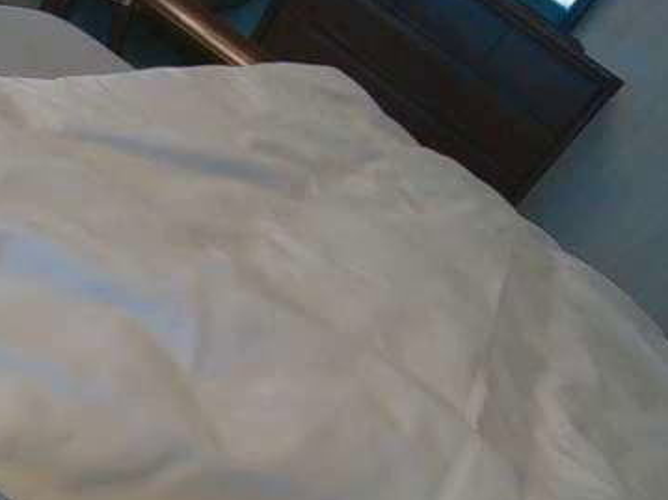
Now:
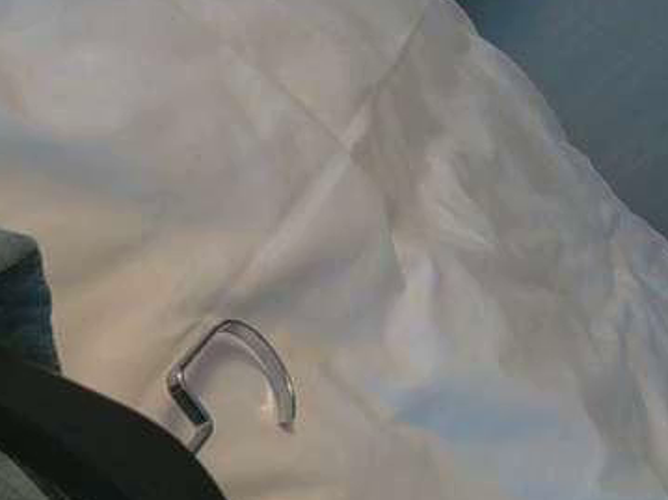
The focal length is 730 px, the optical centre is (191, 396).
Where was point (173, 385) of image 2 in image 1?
out of view
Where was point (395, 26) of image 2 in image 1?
[490, 273]
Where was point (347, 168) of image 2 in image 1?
[478, 448]
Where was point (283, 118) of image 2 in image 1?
[420, 411]
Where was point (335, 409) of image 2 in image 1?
out of view
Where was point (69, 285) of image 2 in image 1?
out of view
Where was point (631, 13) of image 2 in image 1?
out of view
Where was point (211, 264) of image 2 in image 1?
out of view
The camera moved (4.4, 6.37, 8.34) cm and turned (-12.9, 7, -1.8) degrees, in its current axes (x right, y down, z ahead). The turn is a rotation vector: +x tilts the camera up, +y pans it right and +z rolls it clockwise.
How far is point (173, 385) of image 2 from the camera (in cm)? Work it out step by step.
In image 1: out of view, so can't triangulate
Depth by eye ≈ 30.4 cm
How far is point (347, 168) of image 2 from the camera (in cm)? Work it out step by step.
In image 1: (478, 448)
Lens distortion: small
Corrected for the turn = (478, 448) rotated by (12.9, -7, 1.8) degrees = (382, 291)
Parallax in y = 291 − 168 = 123 px
Pixels from centre = 291 − 396 = -105 px
Depth = (focal length × move down − pixels from centre × move ahead) ÷ parallax = (730 × 6.37 − (-105) × 8.34) ÷ 123 = (4650.1 − (-875.7)) ÷ 123 = 5525.8 ÷ 123 = 44.9 cm
